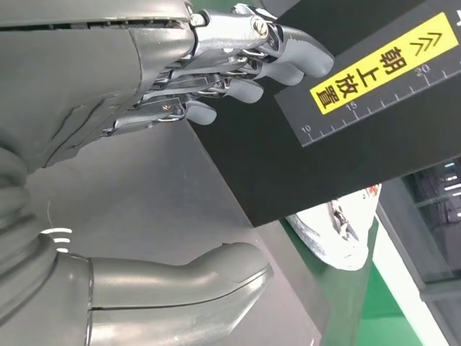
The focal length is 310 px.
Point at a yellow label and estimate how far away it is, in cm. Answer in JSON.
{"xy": [429, 40], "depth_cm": 19.8}
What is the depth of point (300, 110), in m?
0.259
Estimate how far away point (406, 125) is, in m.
0.224
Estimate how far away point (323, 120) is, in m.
0.253
